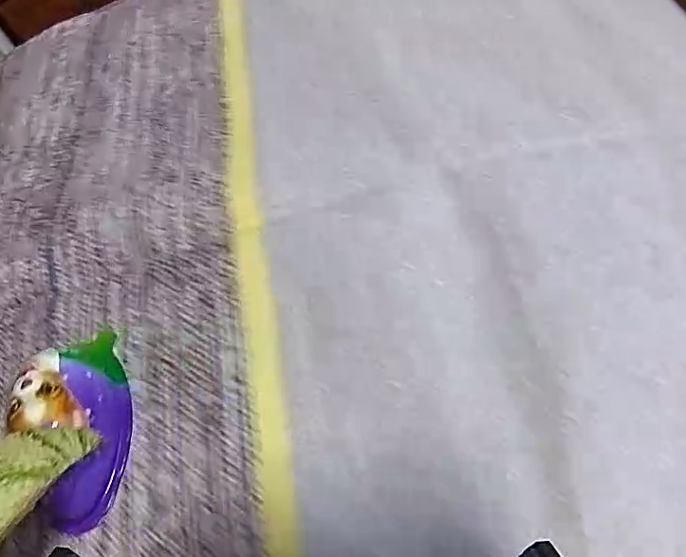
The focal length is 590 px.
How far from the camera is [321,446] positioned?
0.16 m

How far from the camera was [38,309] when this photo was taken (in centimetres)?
21.3

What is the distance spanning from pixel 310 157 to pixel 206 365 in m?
0.09

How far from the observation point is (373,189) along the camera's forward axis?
0.663 feet

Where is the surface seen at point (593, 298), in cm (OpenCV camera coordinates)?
(7.4, 0.3, 16.3)

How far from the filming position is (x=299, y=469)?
6.16 inches

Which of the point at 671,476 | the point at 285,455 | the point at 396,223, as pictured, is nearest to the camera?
the point at 671,476

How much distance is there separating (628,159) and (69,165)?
23.7 centimetres

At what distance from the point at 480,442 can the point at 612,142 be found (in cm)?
12.1

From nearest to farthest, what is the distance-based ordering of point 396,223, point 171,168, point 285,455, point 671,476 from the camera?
point 671,476 < point 285,455 < point 396,223 < point 171,168

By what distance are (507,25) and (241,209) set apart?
14.5cm

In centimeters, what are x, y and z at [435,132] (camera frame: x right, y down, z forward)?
(3.4, -5.5, 21.1)

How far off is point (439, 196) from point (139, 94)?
0.551 feet

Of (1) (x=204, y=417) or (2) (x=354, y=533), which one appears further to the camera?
(1) (x=204, y=417)

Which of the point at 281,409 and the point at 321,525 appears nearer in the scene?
the point at 321,525

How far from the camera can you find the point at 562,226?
0.18 meters

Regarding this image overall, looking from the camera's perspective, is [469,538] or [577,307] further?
[577,307]

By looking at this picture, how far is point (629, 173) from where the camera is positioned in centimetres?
18.5

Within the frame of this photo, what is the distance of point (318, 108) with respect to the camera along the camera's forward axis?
23.2 cm

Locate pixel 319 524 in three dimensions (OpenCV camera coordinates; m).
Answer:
(-0.006, 0.066, 0.147)

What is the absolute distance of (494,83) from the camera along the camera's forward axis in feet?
0.72

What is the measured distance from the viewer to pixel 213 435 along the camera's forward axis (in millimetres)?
168

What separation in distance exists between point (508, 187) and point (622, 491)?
0.10 meters
